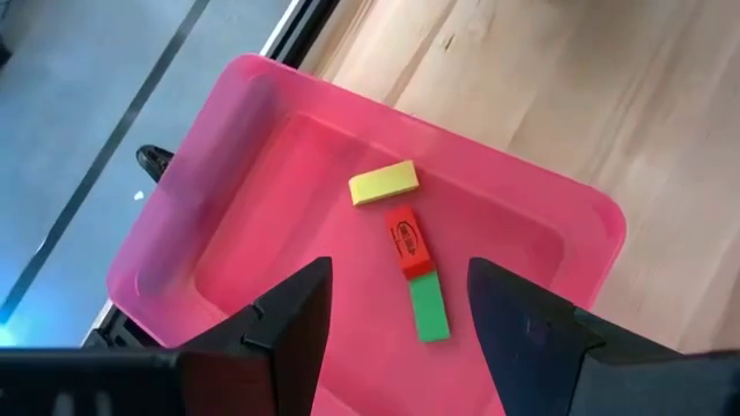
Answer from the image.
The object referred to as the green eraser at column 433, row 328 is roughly 1.6 inches long.
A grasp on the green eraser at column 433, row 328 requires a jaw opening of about 0.8 inches.
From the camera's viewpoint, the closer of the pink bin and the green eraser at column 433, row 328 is the green eraser.
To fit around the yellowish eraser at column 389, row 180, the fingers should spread 0.8 inches.
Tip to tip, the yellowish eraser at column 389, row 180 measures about 1.9 inches.
